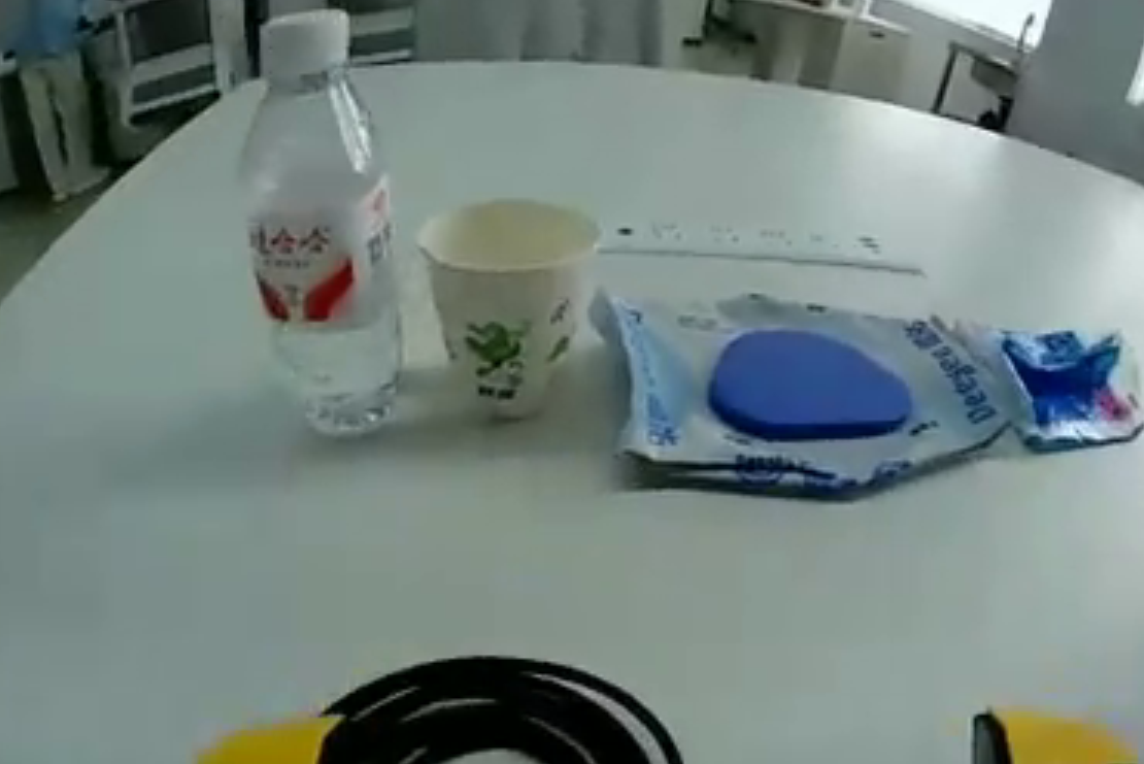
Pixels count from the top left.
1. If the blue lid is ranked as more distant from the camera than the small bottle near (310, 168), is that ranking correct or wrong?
correct
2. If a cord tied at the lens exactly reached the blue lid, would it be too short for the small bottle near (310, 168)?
no
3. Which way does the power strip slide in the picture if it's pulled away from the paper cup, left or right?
right
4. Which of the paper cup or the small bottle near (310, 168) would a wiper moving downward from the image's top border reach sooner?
the small bottle
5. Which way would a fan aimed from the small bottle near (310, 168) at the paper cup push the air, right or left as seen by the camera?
right
